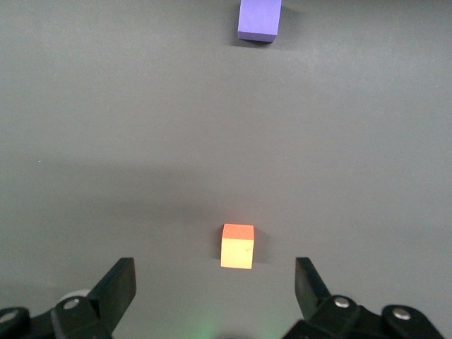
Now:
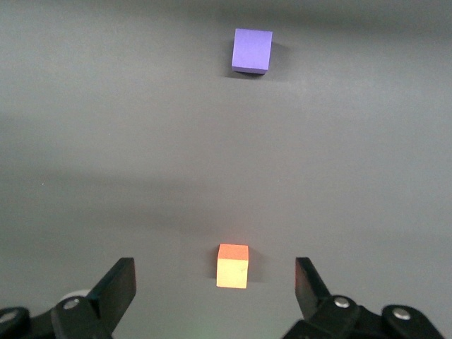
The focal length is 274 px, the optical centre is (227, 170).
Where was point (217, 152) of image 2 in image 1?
[222, 127]
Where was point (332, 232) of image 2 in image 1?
[342, 211]
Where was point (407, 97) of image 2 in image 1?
[426, 66]
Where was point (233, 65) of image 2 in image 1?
[239, 30]
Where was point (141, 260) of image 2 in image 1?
[143, 241]
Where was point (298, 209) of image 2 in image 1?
[306, 187]
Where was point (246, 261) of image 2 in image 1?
[251, 241]
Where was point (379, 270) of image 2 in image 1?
[389, 251]
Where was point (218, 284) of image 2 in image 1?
[222, 265]
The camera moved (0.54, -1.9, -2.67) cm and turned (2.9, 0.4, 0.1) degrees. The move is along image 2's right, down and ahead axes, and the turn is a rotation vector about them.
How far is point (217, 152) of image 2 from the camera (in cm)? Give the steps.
Same point in image 1: (222, 127)
Lens distortion: small
Corrected for the turn = (222, 127) rotated by (-2.9, -0.4, -0.1) degrees = (220, 141)
Parallax in y = 141 − 152 = -11 px
Pixels from centre = 141 − 170 = -29 px
Depth = (focal length × move down − pixels from centre × move ahead) / parallax = (274 × (-1.9) − (-29) × (-2.67)) / (-11) = (-520.6 − 77.43) / (-11) = -598.03 / (-11) = 54.4 cm
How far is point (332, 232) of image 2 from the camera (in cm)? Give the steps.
Same point in image 1: (342, 211)
Lens distortion: small
Corrected for the turn = (342, 211) rotated by (-2.9, -0.4, -0.1) degrees = (341, 225)
Parallax in x = 341 − 332 = 9 px, too small to triangulate
Estimated depth ≈ 56.8 cm
